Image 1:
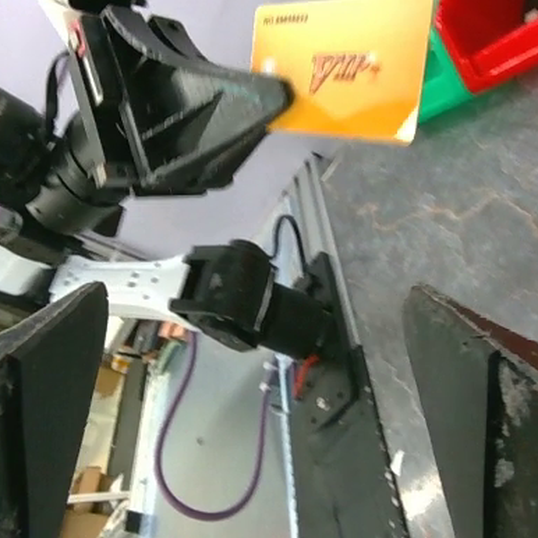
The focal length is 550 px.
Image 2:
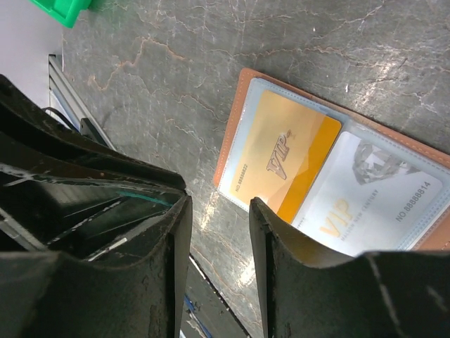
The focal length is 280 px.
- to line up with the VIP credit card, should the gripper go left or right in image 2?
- right
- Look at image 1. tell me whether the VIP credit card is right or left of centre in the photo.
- right
